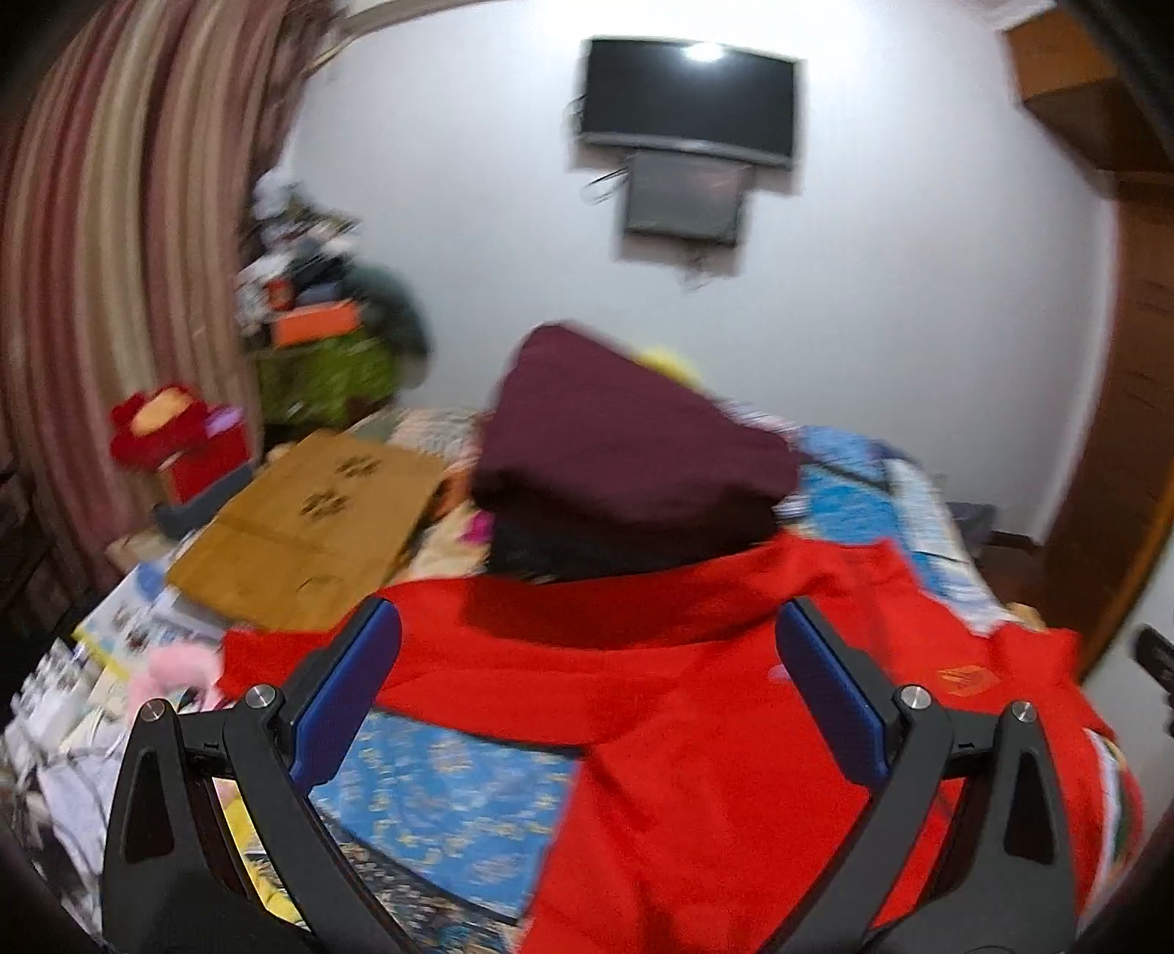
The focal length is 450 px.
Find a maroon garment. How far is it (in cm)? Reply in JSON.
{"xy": [601, 448], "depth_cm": 34.0}
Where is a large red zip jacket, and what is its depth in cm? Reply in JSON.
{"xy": [711, 803], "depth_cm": 22.8}
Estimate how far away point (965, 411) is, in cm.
130.0
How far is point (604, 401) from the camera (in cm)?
39.0
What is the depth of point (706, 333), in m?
1.43
